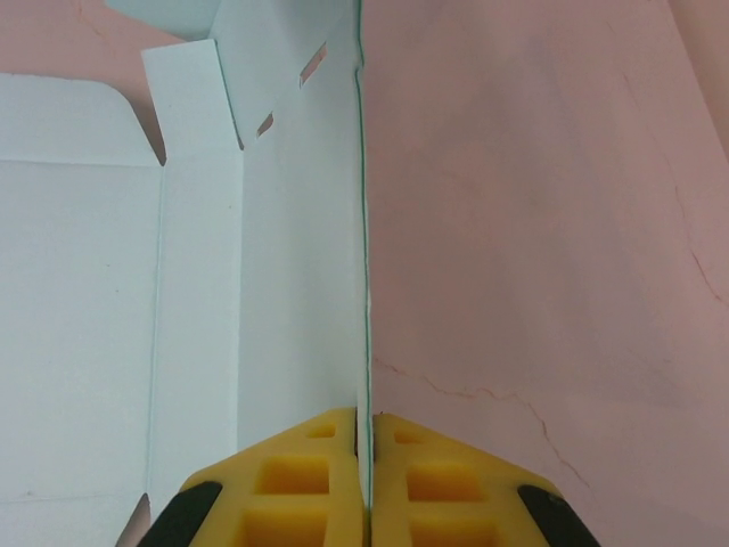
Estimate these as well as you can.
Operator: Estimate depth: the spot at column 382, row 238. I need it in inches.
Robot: 9.6in
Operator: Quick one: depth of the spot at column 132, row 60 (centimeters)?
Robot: 21.8cm
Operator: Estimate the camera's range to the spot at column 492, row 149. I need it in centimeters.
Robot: 27.2cm
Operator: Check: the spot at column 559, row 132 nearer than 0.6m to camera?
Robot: yes
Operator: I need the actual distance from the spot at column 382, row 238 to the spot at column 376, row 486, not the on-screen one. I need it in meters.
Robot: 0.187m
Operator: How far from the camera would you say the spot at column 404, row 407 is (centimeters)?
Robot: 23.3cm
